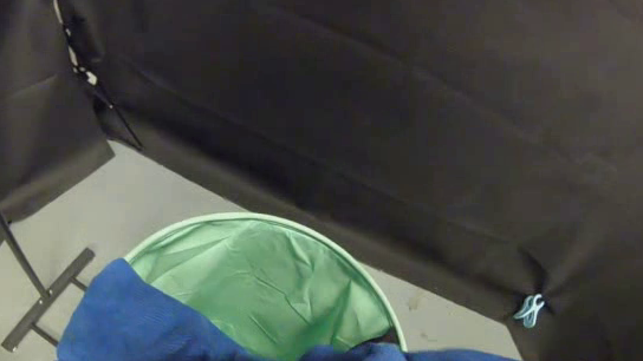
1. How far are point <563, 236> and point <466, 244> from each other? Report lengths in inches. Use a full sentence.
In the real scene, point <563, 236> and point <466, 244> are separated by 10.2 inches, point to point.
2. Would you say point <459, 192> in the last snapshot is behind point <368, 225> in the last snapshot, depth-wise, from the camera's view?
No
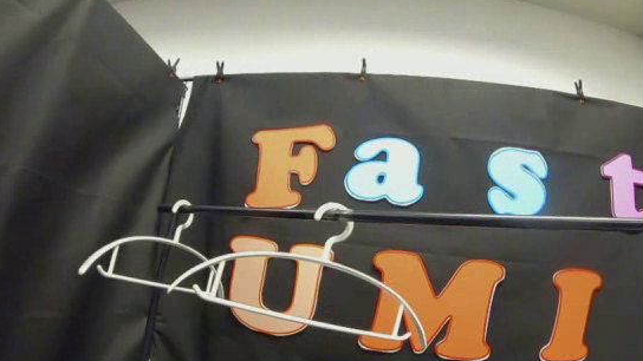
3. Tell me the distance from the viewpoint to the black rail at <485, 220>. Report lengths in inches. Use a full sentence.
The distance between the camera and the black rail at <485, 220> comes out to 17.4 inches.
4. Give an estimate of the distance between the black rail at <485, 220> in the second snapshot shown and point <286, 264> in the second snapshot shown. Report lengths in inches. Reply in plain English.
Straight-line distance, the black rail at <485, 220> in the second snapshot shown to point <286, 264> in the second snapshot shown: 27.9 inches.
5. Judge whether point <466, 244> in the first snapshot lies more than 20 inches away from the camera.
Yes
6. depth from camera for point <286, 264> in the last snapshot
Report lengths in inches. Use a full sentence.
The distance from the camera to point <286, 264> in the last snapshot is 41.0 inches.
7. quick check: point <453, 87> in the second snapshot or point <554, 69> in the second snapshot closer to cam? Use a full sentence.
Point <453, 87> in the second snapshot and point <554, 69> in the second snapshot differ in depth, and the closer of them is point <453, 87> in the second snapshot.
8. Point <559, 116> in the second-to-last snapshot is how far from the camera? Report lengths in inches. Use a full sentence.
In camera coordinates, point <559, 116> in the second-to-last snapshot has a depth of 24.0 inches.
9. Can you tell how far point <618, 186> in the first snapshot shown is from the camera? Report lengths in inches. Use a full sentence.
Along the camera's viewing axis, point <618, 186> in the first snapshot shown is 25.8 inches out.
